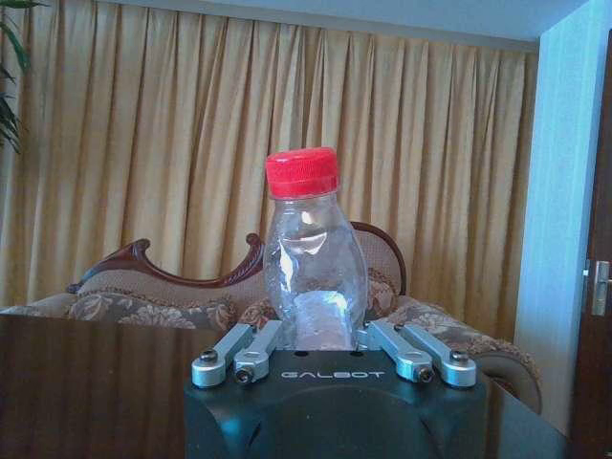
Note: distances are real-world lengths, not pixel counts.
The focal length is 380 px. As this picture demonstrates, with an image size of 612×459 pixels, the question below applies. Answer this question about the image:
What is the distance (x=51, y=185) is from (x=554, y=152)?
296.5 centimetres

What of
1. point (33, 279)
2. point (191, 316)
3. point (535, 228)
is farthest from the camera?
point (33, 279)

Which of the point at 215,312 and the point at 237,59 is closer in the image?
the point at 215,312

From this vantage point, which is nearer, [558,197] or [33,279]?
[558,197]

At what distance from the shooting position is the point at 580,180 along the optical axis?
5.750 feet

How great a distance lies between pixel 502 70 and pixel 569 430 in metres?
2.229

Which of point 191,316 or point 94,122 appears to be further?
point 94,122

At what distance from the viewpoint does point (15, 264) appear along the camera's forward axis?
235.9 cm

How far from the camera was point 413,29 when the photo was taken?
2387mm

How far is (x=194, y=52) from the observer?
241.0 centimetres

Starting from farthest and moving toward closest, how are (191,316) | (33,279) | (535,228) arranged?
(33,279), (535,228), (191,316)

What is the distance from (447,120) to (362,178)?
2.317ft

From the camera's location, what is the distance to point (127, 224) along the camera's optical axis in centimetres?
242.6

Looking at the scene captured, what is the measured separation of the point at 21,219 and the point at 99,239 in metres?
0.504

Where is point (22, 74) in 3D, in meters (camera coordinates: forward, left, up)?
(2.343, 1.764, 0.998)

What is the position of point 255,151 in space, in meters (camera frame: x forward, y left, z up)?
(2.450, 0.302, 0.527)

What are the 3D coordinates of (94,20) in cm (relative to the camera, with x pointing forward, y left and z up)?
(237.9, 133.3, 135.8)

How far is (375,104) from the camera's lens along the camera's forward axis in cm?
253.3

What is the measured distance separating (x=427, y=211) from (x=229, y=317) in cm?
154.7

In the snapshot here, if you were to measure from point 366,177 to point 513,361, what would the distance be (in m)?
1.639

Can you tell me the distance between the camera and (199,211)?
2.466 metres

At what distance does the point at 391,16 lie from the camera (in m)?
2.172

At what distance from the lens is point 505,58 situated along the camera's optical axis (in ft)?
8.484
